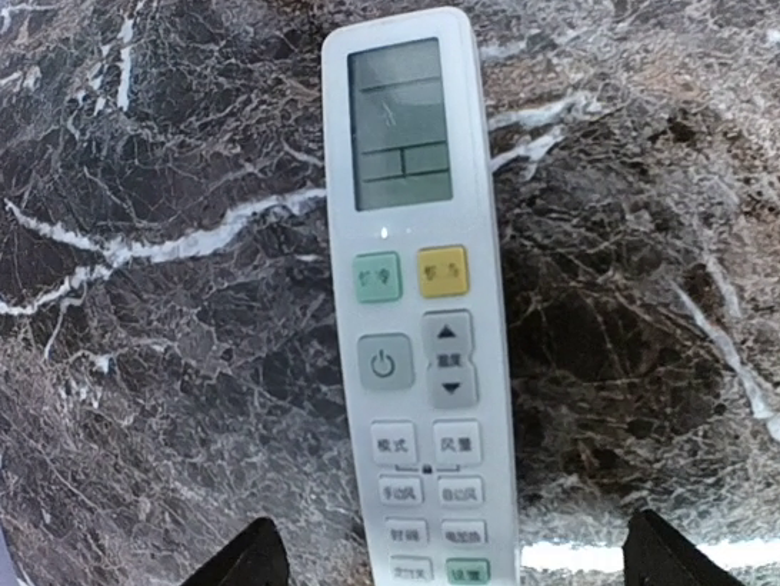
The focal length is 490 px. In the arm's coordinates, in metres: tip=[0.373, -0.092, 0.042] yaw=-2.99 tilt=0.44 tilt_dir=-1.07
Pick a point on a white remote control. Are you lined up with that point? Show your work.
White remote control: pixel (410, 203)
Going straight down, the gripper lands at: (462, 528)
Offset right in the picture: about -0.010 m
Offset up in the picture: about 0.071 m
Picture right, in the arm's axes = (cos(yaw), sin(yaw)) = (cos(-2.99), sin(-2.99)) = (-0.989, -0.151)
Picture up, in the arm's axes = (-sin(yaw), cos(yaw)) = (0.151, -0.989)
Move = offset right * picture right + offset up * picture up = -0.010 * (-0.989, -0.151) + 0.071 * (0.151, -0.989) = (0.021, -0.069) m
New position = tip + move = (0.373, -0.092) + (0.021, -0.069) = (0.394, -0.161) m
Length of the move = sqrt(0.021^2 + (-0.069)^2) = 0.072 m
Lined up (within 0.02 m)? 0.072 >= 0.02, so no
